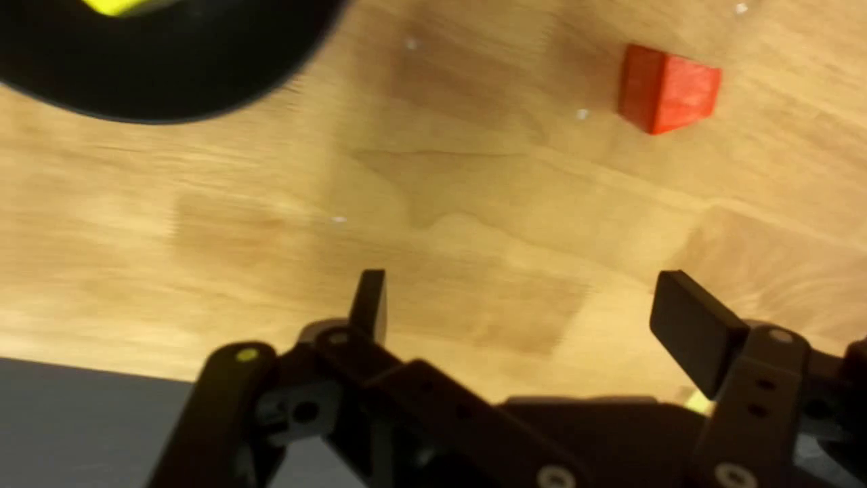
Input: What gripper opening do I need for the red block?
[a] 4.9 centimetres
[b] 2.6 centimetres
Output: a
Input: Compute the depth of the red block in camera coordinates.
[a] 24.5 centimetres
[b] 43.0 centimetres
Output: a
